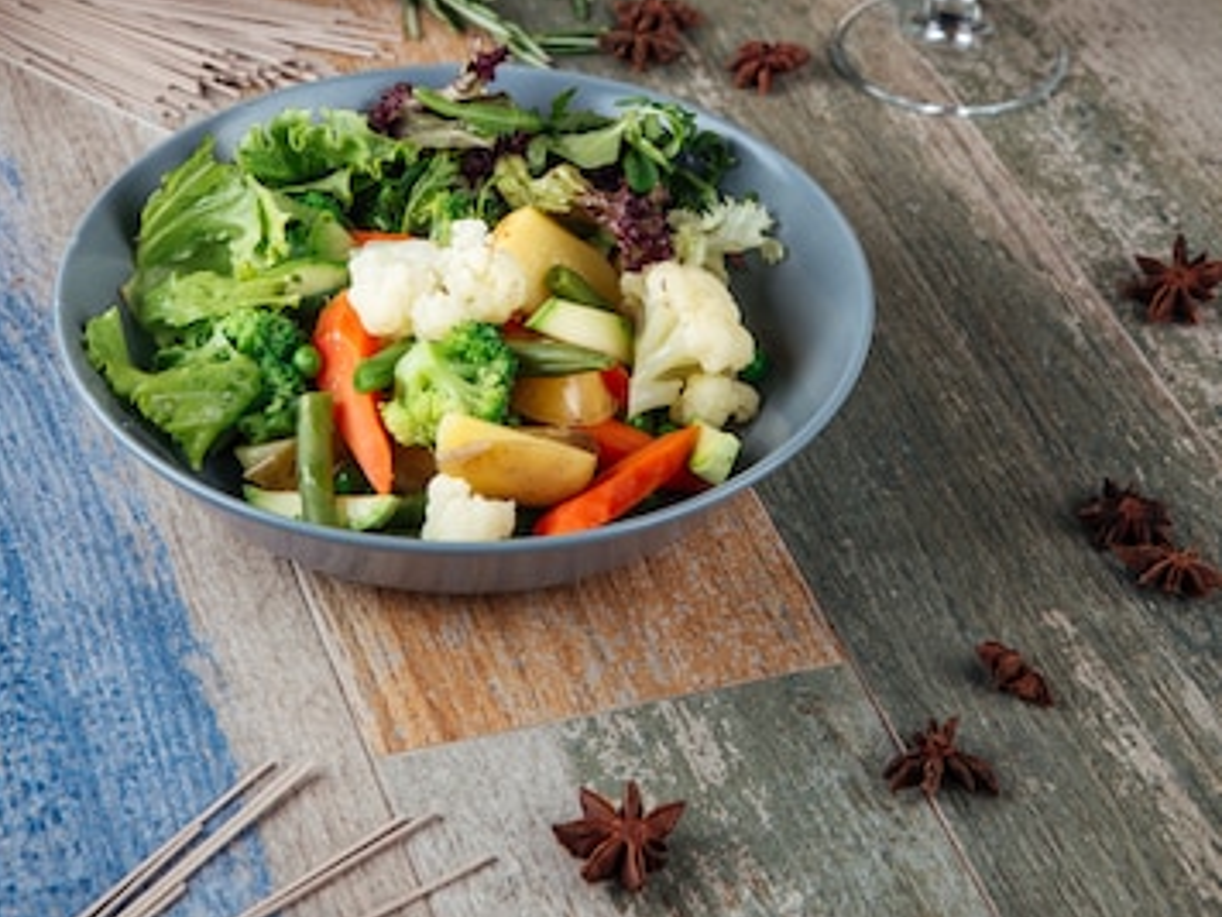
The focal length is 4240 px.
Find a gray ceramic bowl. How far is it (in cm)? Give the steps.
Pixel: (777, 314)
Opposite edges: (63, 348), (866, 348)
Size in the image = 866 − 63 = 803 px
Actual size ≈ 21.7 cm
Distance = focal length × actual size / size in the image = 4240 × 21.7 / 803 = 114.6 cm
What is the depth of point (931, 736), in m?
1.065
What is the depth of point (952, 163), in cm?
127.6
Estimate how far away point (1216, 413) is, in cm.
117.5
